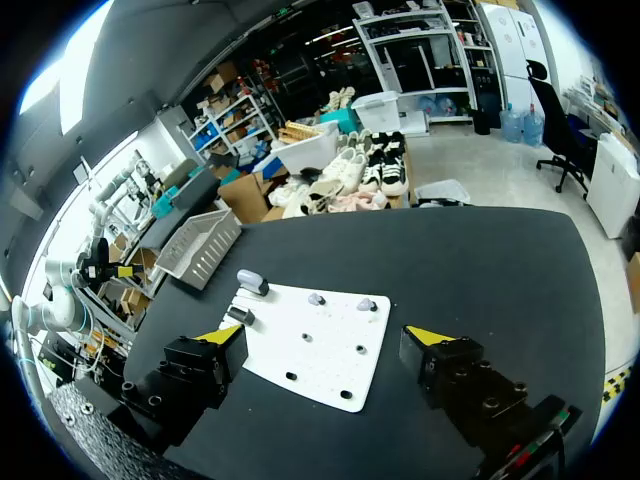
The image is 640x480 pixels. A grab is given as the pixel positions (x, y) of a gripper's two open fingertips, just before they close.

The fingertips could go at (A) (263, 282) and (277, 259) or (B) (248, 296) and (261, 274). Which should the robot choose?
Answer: B

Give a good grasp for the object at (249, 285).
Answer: [[249, 297], [263, 273]]

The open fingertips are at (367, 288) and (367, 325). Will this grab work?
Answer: Yes

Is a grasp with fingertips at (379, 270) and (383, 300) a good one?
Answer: No

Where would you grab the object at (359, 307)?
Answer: [[366, 295], [368, 318]]

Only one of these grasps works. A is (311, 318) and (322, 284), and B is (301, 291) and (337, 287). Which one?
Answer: A

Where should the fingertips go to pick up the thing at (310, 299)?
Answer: [[316, 311], [319, 291]]

